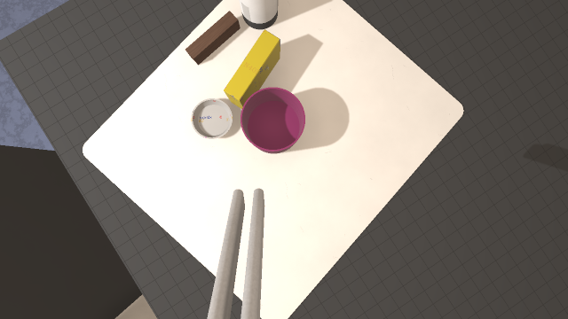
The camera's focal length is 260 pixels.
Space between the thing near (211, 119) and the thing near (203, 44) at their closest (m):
0.053
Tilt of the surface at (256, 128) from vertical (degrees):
90
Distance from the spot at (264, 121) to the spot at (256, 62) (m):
0.077
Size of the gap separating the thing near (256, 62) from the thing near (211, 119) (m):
0.007
